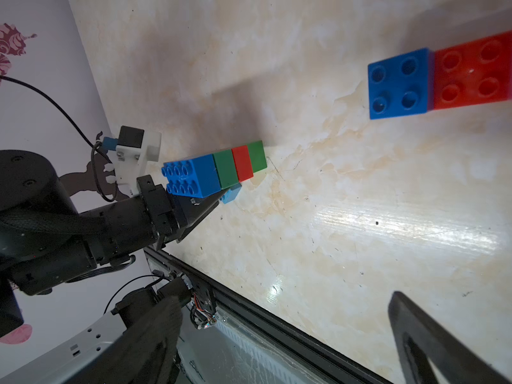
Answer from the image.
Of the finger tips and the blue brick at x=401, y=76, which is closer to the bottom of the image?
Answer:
The finger tips.
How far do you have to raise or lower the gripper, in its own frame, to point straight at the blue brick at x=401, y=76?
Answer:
Up 3.3 in.
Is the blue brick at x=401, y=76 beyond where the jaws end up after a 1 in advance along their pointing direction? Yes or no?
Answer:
Yes.
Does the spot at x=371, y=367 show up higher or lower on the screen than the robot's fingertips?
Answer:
Lower.
